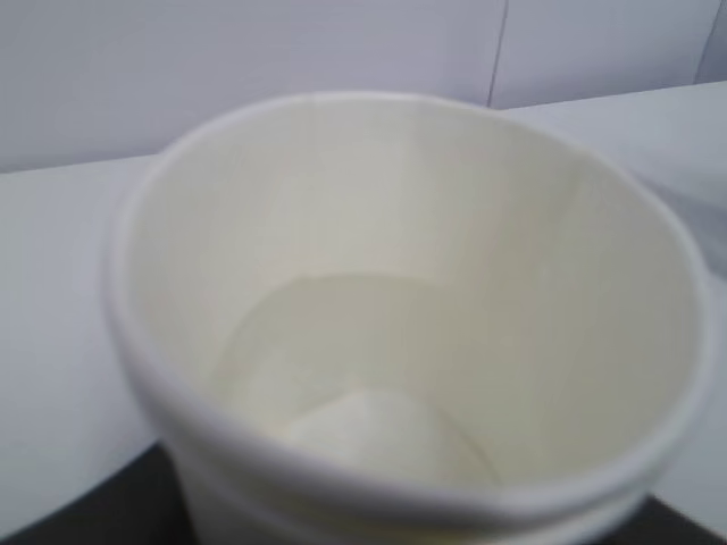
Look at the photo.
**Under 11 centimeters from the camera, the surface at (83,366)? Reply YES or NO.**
NO.

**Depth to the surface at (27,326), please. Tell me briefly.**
The surface at (27,326) is at a depth of 18 centimeters.

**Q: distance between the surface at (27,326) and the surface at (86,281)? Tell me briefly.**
The distance separating the surface at (27,326) and the surface at (86,281) is roughly 3 centimeters.

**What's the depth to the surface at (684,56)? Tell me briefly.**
From the lens, the surface at (684,56) is about 56 centimeters away.

